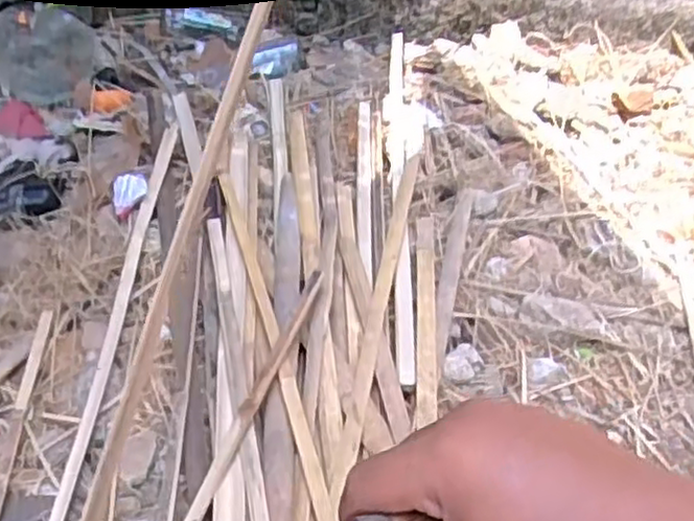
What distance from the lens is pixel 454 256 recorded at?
102.4cm

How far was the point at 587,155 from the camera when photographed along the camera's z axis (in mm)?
1247

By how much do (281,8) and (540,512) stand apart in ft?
4.425

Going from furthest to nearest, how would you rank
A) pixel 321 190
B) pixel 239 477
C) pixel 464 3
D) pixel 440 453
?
1. pixel 464 3
2. pixel 321 190
3. pixel 239 477
4. pixel 440 453

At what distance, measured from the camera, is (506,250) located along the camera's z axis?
1079mm

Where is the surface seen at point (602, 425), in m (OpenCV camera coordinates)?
(0.307, 0.198, 0.882)

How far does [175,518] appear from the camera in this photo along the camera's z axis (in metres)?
0.773

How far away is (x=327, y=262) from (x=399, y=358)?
17.1cm

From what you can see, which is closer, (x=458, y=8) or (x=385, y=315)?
(x=385, y=315)

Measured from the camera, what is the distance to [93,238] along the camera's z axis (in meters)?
1.055

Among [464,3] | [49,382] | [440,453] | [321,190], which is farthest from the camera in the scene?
[464,3]

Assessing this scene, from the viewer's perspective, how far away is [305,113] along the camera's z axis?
1296mm

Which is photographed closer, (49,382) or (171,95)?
(49,382)

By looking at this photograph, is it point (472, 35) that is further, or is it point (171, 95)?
point (472, 35)

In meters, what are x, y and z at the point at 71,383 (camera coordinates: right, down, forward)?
(-0.332, 0.148, 0.884)

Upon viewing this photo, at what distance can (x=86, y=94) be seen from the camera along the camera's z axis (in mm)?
1298

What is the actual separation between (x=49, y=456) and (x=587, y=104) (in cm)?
106.6

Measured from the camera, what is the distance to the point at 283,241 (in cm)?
103.7

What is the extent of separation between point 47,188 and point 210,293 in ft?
1.072

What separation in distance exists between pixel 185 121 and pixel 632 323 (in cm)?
76.6

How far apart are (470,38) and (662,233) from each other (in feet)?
2.030

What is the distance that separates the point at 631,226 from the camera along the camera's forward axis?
113.3cm

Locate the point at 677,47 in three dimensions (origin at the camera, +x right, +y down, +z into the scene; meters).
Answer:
(0.701, -0.451, 1.554)
